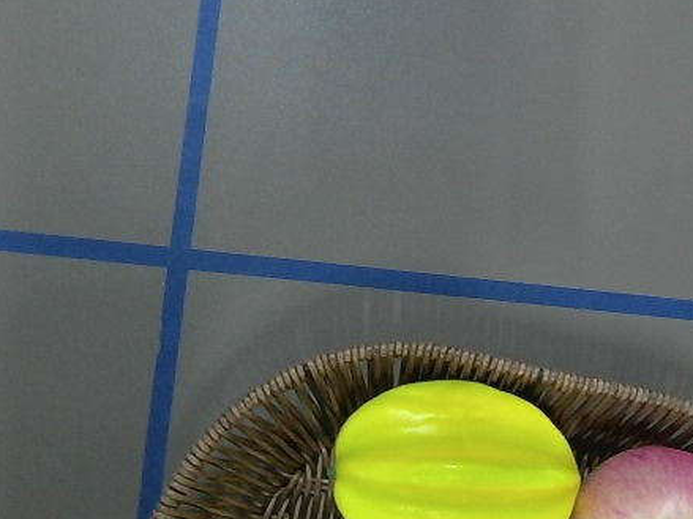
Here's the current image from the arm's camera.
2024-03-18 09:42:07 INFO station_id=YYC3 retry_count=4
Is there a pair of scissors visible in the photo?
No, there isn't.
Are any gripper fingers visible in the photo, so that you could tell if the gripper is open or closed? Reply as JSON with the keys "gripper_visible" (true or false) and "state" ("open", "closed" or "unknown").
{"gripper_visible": false, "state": "unknown"}
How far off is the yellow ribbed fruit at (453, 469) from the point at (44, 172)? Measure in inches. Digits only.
9.3
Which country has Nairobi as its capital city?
Nairobi is the capital city of Kenya.
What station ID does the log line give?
The station ID is YYC3.
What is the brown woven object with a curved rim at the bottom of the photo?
It is a wicker basket.
